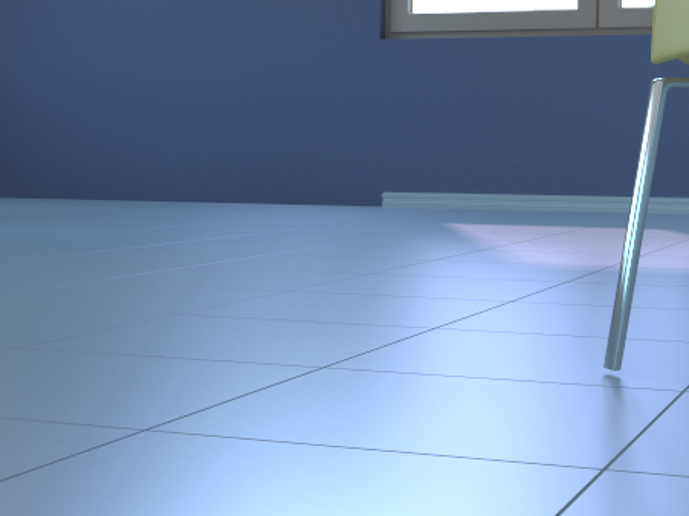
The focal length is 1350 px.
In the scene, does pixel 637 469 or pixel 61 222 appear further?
pixel 61 222

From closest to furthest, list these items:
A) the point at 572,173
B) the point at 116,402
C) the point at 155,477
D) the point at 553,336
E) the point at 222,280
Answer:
1. the point at 155,477
2. the point at 116,402
3. the point at 553,336
4. the point at 222,280
5. the point at 572,173

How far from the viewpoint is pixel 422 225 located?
4.34 m

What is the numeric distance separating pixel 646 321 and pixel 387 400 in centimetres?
70

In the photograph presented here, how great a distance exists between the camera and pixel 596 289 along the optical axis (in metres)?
2.31

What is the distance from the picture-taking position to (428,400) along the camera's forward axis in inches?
50.2

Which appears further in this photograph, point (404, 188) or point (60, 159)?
point (60, 159)

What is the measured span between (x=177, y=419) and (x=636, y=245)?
52cm

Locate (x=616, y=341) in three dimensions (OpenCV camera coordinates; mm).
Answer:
(286, 88, 1414)

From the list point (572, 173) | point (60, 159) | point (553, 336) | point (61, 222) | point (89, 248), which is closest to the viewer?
point (553, 336)

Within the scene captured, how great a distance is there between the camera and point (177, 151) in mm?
6164

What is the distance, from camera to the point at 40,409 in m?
1.24

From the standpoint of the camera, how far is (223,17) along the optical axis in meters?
6.03

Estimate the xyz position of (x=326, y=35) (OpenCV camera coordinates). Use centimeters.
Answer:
(-8, -96, 584)

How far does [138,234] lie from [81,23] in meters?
2.80

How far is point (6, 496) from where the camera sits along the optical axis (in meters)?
0.94

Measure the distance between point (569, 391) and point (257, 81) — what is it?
188 inches

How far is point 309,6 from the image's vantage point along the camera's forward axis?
19.2ft

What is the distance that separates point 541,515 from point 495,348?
29.1 inches

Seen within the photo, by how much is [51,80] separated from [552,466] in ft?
18.7

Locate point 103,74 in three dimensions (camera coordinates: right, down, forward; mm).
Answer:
(-1102, -847, 6293)

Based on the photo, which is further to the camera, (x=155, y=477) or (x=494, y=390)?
(x=494, y=390)

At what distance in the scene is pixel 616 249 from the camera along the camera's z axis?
10.7 feet
